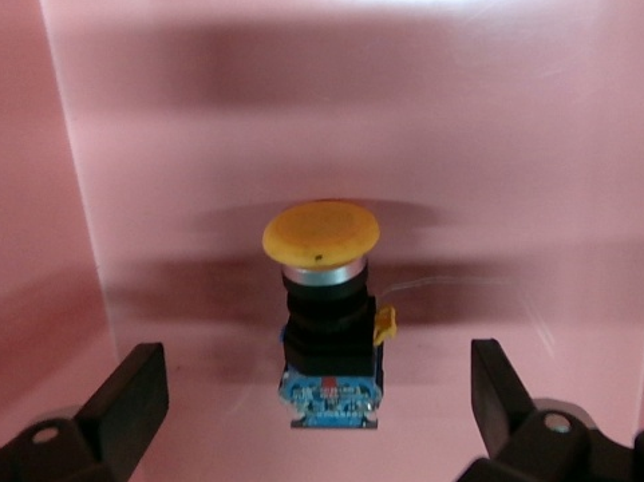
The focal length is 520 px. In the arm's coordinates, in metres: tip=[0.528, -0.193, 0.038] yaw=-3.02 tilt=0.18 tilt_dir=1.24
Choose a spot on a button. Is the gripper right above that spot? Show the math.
Button: pixel (326, 311)
Where the gripper would land: (324, 333)
Error right in the picture ≈ 0.001 m
Error up in the picture ≈ 0.008 m
Picture right, in the arm's axes = (cos(yaw), sin(yaw)) = (cos(-3.02), sin(-3.02)) = (-0.993, -0.121)
Picture up, in the arm's axes = (-sin(yaw), cos(yaw)) = (0.121, -0.993)
Move = error right × picture right + error up × picture up = 0.001 × (-0.993, -0.121) + 0.008 × (0.121, -0.993) = (0.000, -0.008) m
New position = tip + move = (0.528, -0.193) + (0.000, -0.008) = (0.528, -0.201) m
Distance to move = √(0.000² + (-0.008)²) = 0.008 m
Lined up (within 0.02 m)? 0.008 < 0.02, so yes
